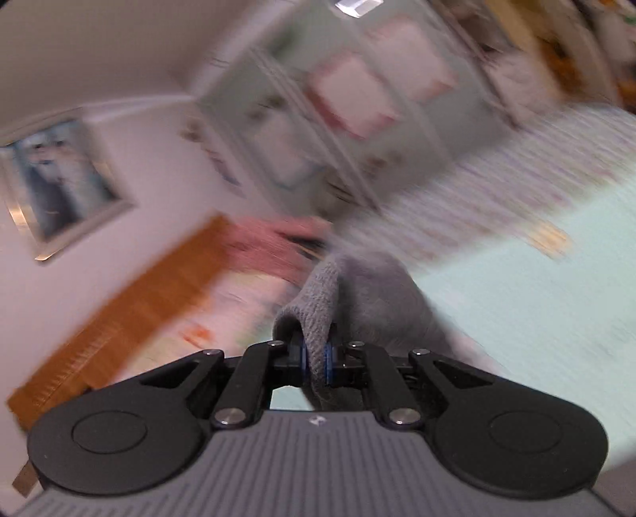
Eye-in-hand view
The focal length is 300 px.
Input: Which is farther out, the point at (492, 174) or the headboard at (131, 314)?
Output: As for the point at (492, 174) and the headboard at (131, 314), the farther away is the headboard at (131, 314).
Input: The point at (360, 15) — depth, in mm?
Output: The camera sees the point at (360, 15) at a depth of 1562 millimetres.
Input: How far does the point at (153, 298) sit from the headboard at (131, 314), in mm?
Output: The distance from the headboard at (131, 314) to the point at (153, 298) is 148 millimetres.
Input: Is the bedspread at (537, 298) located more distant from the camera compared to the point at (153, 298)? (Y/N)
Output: N
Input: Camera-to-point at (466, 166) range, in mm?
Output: From the look of it, the point at (466, 166) is 1136 millimetres from the camera.
